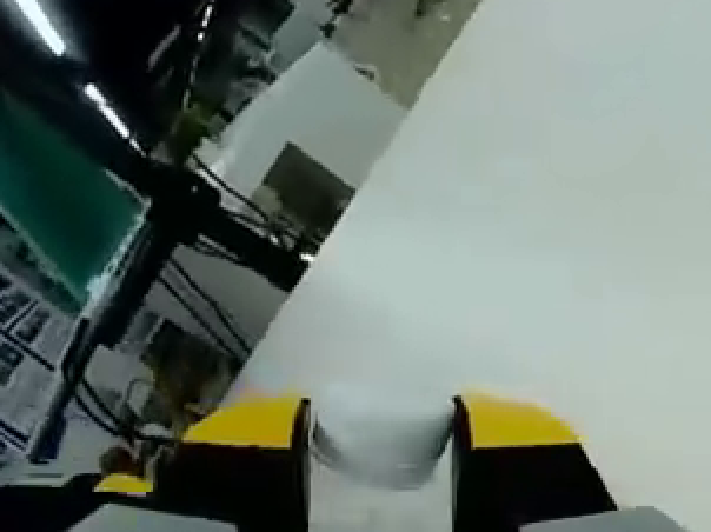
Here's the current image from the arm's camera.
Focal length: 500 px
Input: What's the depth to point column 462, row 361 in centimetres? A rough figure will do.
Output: 23 centimetres.
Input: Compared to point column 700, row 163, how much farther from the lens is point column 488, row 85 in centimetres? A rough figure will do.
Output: 20 centimetres.
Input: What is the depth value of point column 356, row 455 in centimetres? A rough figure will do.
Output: 11 centimetres.
